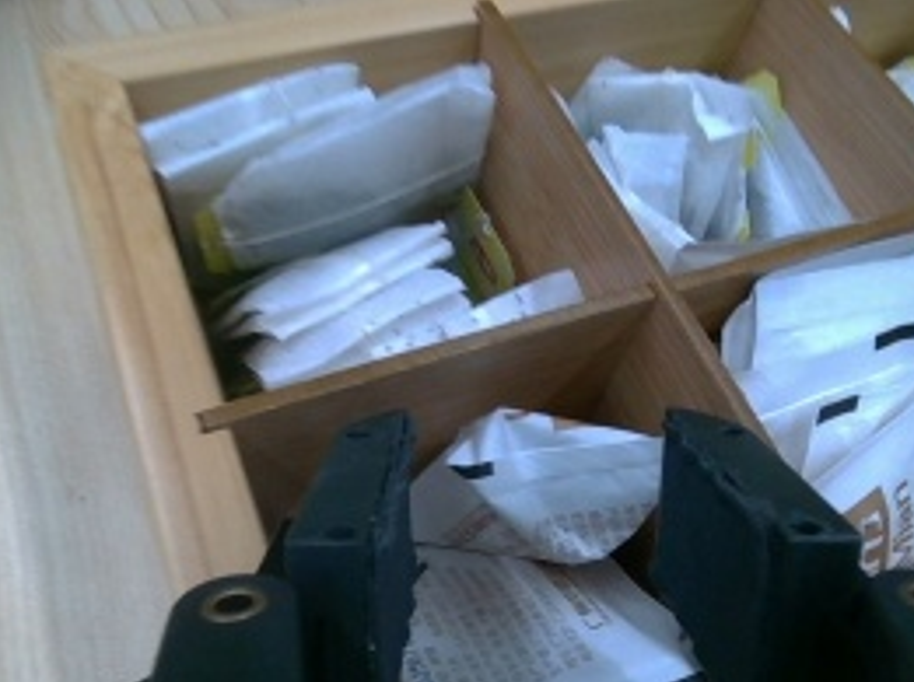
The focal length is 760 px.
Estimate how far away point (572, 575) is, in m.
0.127
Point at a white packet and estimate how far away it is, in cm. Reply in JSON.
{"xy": [355, 176], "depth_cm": 14.3}
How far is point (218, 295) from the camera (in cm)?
15.1
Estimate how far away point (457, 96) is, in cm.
14.1
